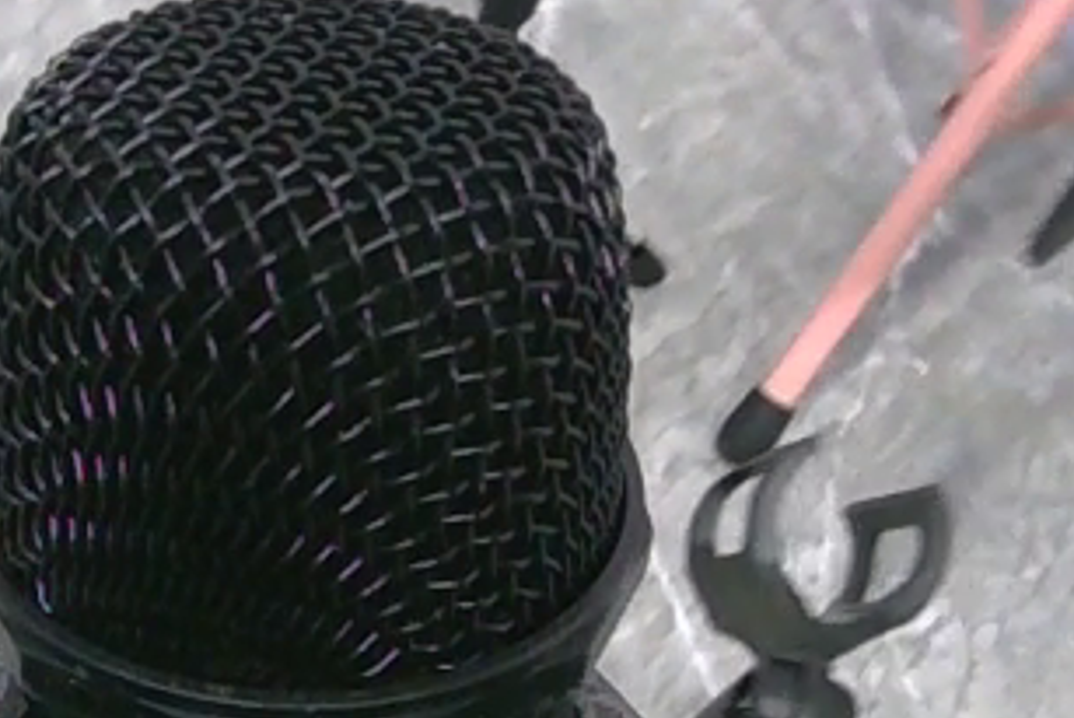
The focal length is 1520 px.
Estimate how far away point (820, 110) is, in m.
0.681
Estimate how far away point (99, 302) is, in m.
0.089
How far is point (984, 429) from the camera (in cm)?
59.0
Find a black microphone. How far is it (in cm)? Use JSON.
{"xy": [292, 499], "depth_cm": 9.2}
